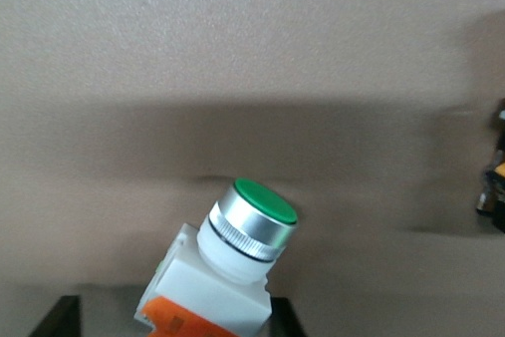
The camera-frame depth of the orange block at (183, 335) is 5 in.
